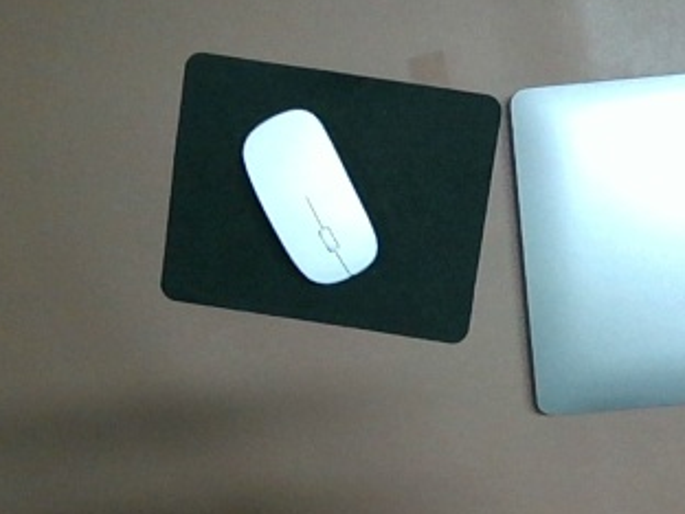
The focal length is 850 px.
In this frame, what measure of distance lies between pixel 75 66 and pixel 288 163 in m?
0.157

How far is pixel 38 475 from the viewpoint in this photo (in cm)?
61.0

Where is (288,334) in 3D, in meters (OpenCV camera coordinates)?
(-0.034, 0.052, 0.574)

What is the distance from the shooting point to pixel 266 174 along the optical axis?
55.1 centimetres

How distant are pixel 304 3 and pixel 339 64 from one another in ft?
0.145

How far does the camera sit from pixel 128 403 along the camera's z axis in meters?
0.596

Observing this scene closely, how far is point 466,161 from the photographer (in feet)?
1.800

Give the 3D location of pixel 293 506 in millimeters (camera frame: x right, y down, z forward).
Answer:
(-33, 169, 578)

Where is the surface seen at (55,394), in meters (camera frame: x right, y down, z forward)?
(-0.191, 0.094, 0.605)

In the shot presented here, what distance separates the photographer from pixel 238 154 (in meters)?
0.575

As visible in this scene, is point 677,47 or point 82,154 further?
point 82,154

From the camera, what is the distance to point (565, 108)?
1.746ft

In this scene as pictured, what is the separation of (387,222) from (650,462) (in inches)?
9.28

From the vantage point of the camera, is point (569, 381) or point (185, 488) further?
point (185, 488)

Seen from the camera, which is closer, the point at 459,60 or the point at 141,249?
the point at 459,60

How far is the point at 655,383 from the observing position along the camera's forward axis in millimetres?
527

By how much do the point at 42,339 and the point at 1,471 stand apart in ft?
0.320

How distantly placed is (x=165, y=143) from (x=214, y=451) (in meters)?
0.206

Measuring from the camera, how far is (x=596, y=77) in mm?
533

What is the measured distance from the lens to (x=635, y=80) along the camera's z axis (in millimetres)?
524

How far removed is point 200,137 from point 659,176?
29.6cm
